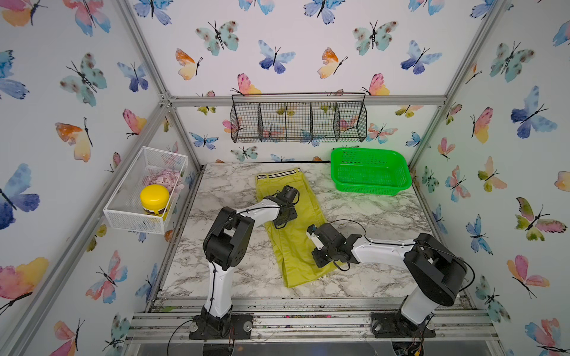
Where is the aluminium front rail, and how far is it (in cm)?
(165, 319), 78.1 cm
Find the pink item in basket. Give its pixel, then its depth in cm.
(172, 180), 70.0 cm
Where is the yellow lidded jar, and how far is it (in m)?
(154, 198), 0.644 m
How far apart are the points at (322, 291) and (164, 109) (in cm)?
96.2
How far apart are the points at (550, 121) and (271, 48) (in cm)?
85.8
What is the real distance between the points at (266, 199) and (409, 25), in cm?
77.7
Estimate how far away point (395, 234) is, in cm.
98.2
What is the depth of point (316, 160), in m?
1.280
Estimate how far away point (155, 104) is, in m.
0.914
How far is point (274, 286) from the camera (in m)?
0.843
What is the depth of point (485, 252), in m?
0.781
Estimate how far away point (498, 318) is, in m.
0.733
